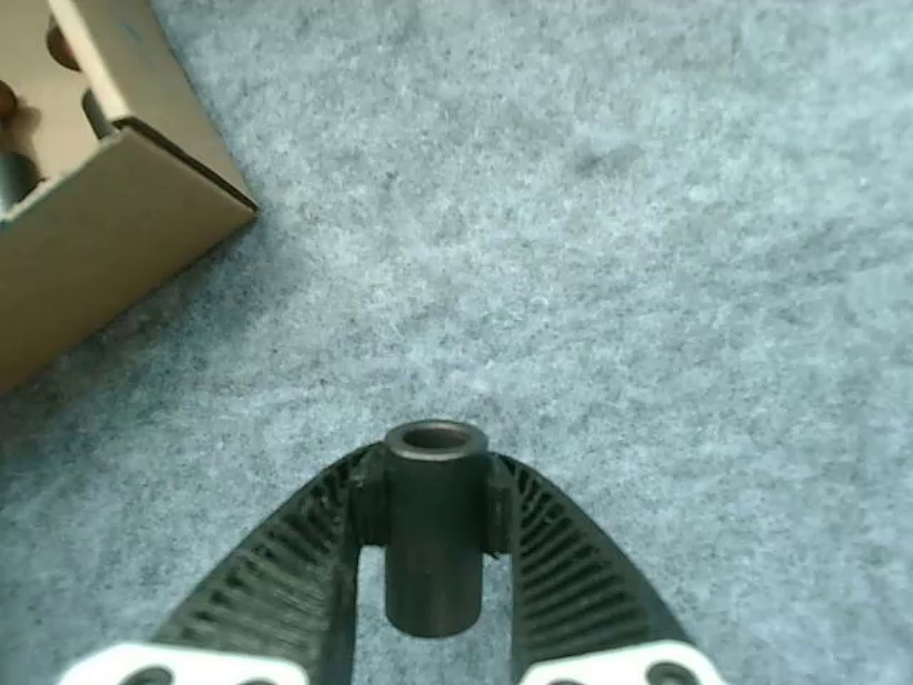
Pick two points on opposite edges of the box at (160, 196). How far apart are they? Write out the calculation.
Physical size ≈ 5.1 cm
Opposite edges: (26, 196), (250, 196)
Size in the image = 250 - 26 = 224 px
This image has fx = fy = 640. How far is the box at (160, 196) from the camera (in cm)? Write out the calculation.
Distance = focal length · physical size / size in the image = 640 · 5.1 / 224 = 14.6 cm
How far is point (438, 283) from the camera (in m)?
0.161
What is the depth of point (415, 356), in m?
0.159
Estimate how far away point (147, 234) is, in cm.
15.7
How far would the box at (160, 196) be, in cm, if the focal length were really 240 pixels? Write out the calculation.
Distance = focal length · physical size / size in the image = 240 · 5.1 / 224 = 5.5 cm
